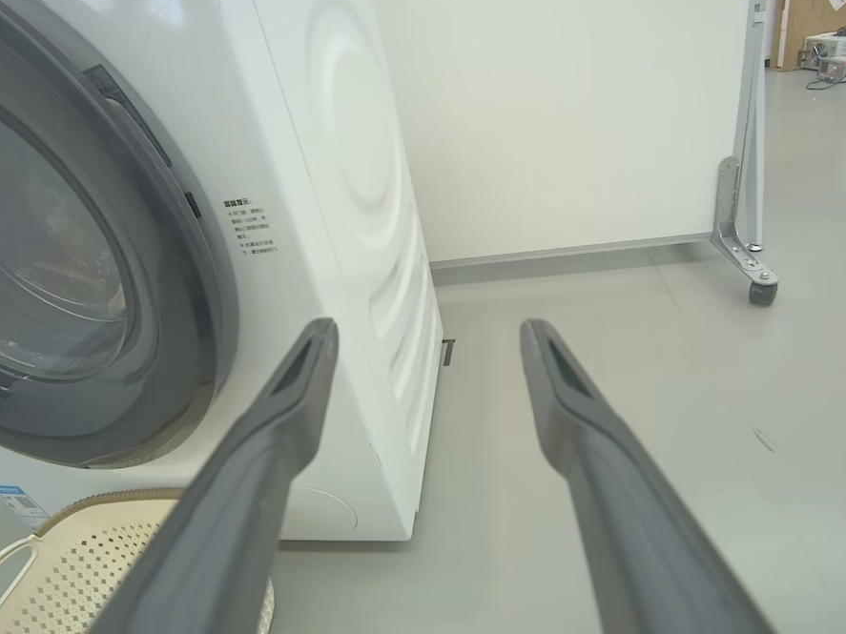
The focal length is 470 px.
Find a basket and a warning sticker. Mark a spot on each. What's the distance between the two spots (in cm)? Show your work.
Basket: pixel (87, 546), depth ≈ 56.9 cm
Warning sticker: pixel (247, 215), depth ≈ 35.7 cm
Difference across the image ≈ 44.6 cm
Depth difference = 56.9 - 35.7 = 21.2 cm
Straight-line distance = √(difference across the image² + depth difference²) = √(44.6² + 21.2²) = 49.4 cm
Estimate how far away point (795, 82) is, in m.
2.267
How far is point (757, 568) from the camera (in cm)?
48.2
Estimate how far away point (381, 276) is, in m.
0.552
